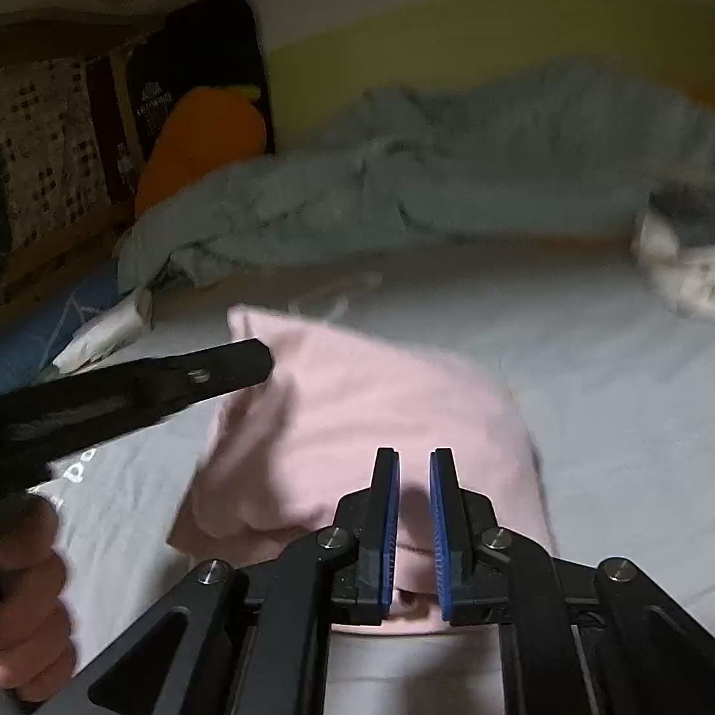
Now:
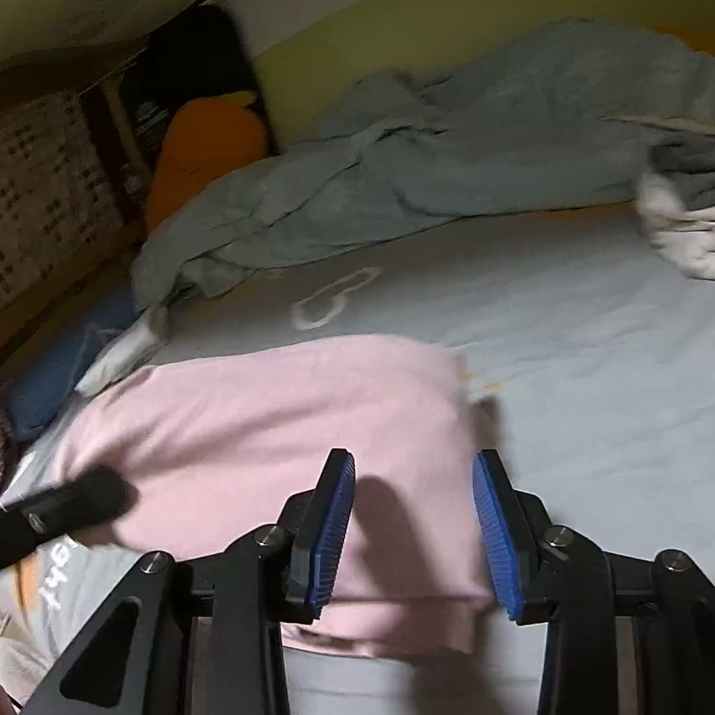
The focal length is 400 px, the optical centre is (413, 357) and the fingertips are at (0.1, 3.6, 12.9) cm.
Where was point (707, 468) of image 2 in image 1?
[699, 473]
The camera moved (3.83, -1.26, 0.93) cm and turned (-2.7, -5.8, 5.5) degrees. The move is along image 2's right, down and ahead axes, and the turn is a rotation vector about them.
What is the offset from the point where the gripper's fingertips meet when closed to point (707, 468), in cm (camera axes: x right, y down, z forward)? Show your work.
In image 1: (699, 473)
Lens distortion: too large to triangulate
Estimated depth ≈ 13.7 cm
Right of the camera ≈ 13.1 cm
Down from the camera ≈ 4.9 cm
Offset = (right, down, depth) − fingertips = (13.1, 4.9, 13.7) − (0.1, 3.6, 12.9) = (13.0, 1.3, 0.8) cm
Between the fingers? no
